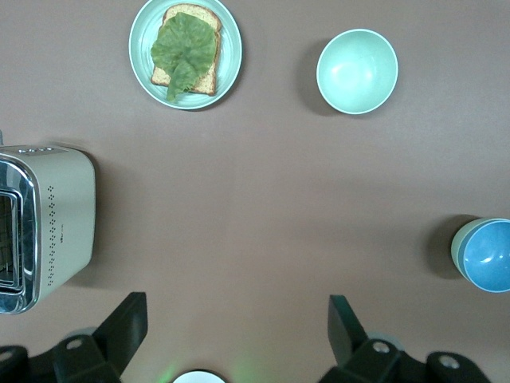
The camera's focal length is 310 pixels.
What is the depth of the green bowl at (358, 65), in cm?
50.2
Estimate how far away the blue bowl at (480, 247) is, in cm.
57.5
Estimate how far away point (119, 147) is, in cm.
60.0
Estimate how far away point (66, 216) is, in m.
0.514
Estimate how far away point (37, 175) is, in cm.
44.5
